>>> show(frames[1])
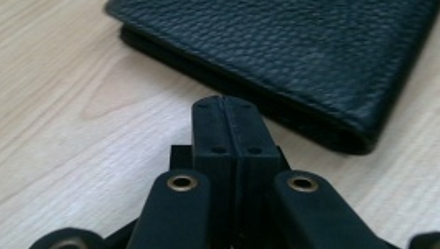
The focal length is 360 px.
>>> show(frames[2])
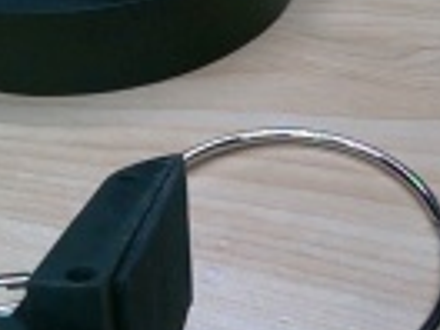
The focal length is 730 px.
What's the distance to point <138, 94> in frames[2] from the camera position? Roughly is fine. approx. 237 mm
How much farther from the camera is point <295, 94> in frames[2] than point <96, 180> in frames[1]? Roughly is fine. 119 mm
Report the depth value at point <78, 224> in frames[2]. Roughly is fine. approx. 85 mm
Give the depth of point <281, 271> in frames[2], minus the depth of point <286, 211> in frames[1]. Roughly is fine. 110 mm
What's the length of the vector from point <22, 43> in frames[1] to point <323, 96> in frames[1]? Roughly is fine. approx. 115 mm
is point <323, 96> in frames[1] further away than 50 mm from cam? yes
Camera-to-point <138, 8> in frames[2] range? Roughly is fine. approx. 223 mm
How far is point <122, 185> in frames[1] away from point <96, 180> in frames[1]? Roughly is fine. approx. 9 mm
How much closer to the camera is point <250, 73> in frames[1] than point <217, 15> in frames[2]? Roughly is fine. 134 mm
